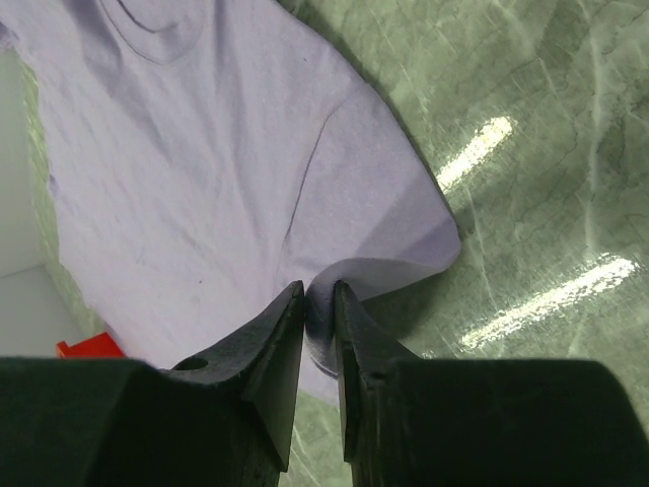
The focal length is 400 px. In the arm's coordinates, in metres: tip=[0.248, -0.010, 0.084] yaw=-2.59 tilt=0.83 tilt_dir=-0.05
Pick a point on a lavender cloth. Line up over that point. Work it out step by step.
Lavender cloth: pixel (228, 166)
Going straight down, the gripper lands at: (319, 290)
Offset right in the image: about -0.158 m
Offset up in the image: about 0.005 m
Image right, in the arm's axes = (cos(yaw), sin(yaw)) = (cos(-2.59), sin(-2.59)) = (-0.852, -0.524)
Image up, in the arm's axes = (-sin(yaw), cos(yaw)) = (0.524, -0.852)
Move = offset right * image right + offset up * image up = -0.158 * (-0.852, -0.524) + 0.005 * (0.524, -0.852) = (0.137, 0.079) m
New position = tip + move = (0.248, -0.010) + (0.137, 0.079) = (0.385, 0.069) m
Length of the move = sqrt(0.137^2 + 0.079^2) = 0.158 m
Lined up before the move (within 0.02 m)? 0.158 >= 0.02, so no
